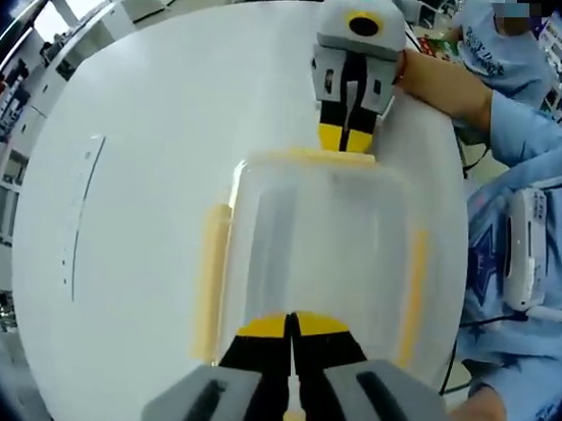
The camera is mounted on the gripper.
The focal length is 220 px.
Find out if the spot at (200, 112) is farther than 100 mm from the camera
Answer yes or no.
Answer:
yes
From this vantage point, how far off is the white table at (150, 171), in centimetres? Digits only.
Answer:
23.6
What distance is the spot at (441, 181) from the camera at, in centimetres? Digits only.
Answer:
20.3
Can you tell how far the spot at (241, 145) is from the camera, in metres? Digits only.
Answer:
0.231
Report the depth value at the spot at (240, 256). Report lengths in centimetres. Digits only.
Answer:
20.2
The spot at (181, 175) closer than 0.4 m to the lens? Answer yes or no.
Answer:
yes
